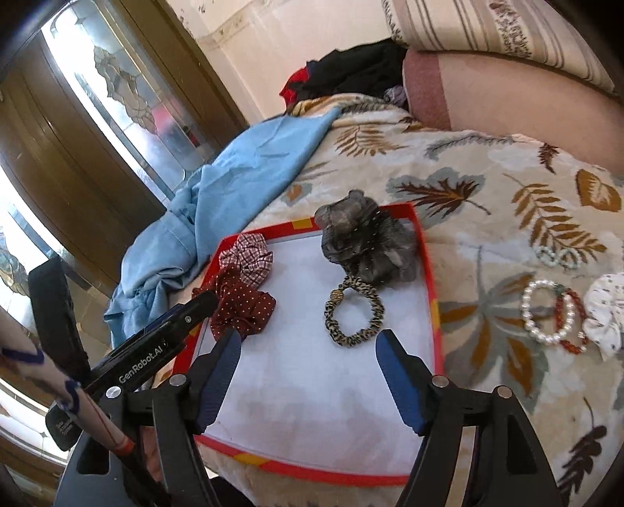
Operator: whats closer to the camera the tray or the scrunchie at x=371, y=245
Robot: the tray
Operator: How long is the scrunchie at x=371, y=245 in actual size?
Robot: 10.5 centimeters
